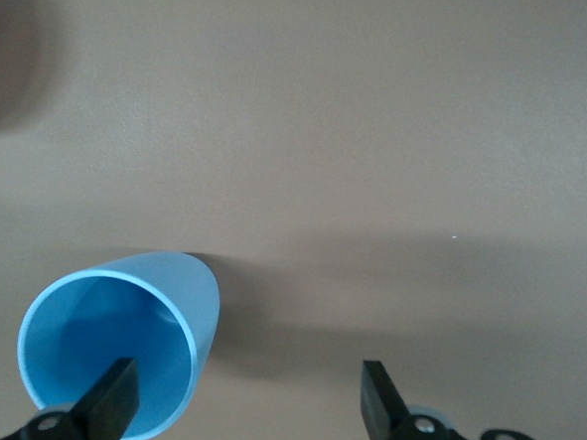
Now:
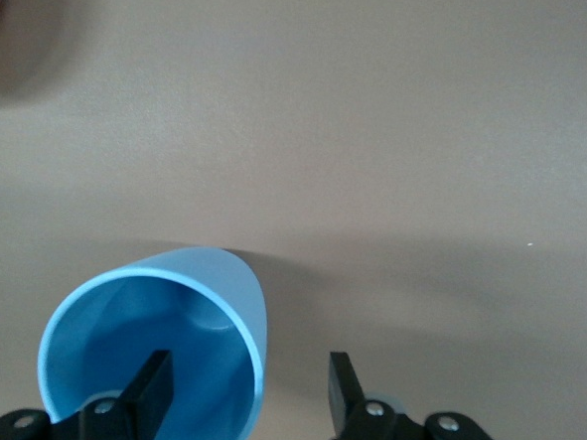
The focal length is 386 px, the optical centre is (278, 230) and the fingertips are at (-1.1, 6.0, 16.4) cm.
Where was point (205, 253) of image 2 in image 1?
[164, 257]
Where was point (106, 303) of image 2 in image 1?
[77, 300]
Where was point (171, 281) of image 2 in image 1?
[125, 281]
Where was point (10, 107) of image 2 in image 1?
out of view
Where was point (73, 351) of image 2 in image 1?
[49, 340]
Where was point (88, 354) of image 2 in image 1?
[63, 342]
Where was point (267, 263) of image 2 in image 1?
[234, 264]
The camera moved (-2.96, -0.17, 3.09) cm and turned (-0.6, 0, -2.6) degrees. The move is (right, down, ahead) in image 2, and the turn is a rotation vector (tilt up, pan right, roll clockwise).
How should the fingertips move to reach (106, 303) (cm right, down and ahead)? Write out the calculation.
In image 1: (77, 300)
Lens distortion: small
With the camera's turn undone = (77, 300) rotated by (0.6, 0, 2.6) degrees = (74, 287)
Shift in x = 74 - 106 = -32 px
Pixels from centre = 74 - 278 = -204 px
Depth = (focal length × move right - pixels from centre × move ahead) / shift = (386 × (-2.96) - (-204) × 3.09) / (-32) = (-1142.56 - (-630.36)) / (-32) = -512.2 / (-32) = 16.0 cm
Right of the camera = (x - centre x) × depth / focal length = (106 - 278) × 16.0 / 386 = -7.1 cm
Down from the camera = (y - centre y) × depth / focal length = (303 - 230) × 16.0 / 386 = 3.0 cm
Offset = (right, down, depth) - fingertips = (-7.1, 3.0, 16.0) - (-1.1, 6.0, 16.4) = (-6.0, -3.0, -0.4) cm
Between the fingers? no
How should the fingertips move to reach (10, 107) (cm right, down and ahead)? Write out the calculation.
In image 1: out of view, so can't triangulate
Depth ≈ 22.6 cm
Right of the camera ≈ -15.9 cm
Down from the camera ≈ -7.3 cm
Offset = (right, down, depth) - fingertips = (-15.9, -7.3, 22.6) - (-1.1, 6.0, 16.4) = (-14.8, -13.3, 6.2) cm
Between the fingers? no
